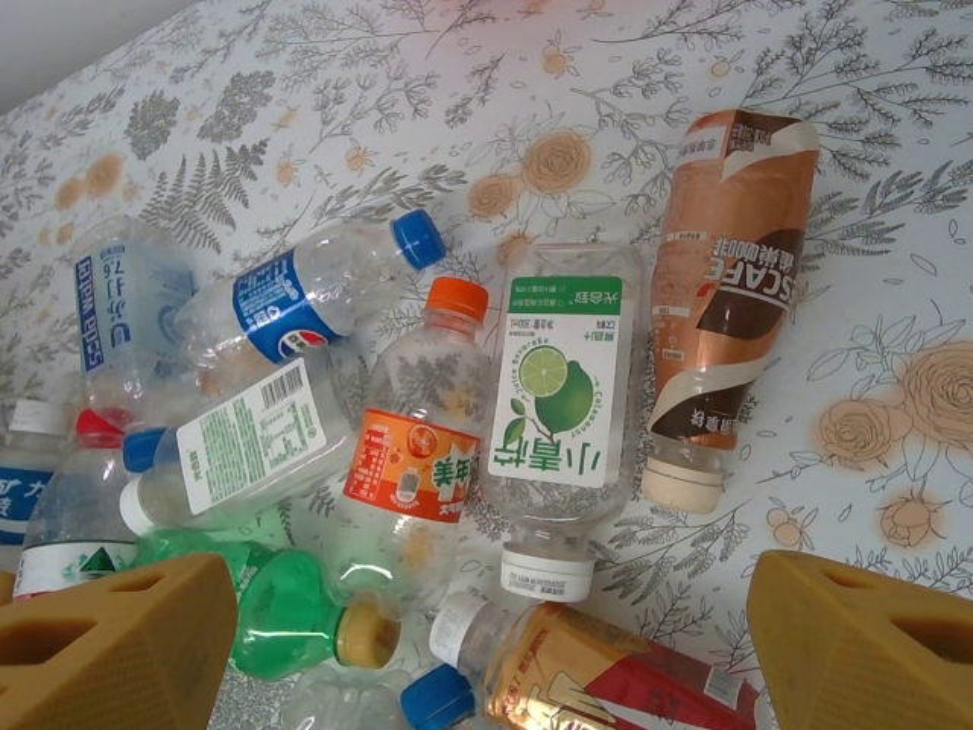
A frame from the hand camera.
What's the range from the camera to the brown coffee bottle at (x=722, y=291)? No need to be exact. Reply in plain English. That's 23 centimetres.
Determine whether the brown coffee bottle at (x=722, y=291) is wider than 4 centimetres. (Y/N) Y
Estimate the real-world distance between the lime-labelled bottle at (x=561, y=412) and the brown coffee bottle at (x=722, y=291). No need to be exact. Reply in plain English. Straight line: 8 centimetres.
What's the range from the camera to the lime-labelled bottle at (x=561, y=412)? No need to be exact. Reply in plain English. Depth: 26 centimetres.
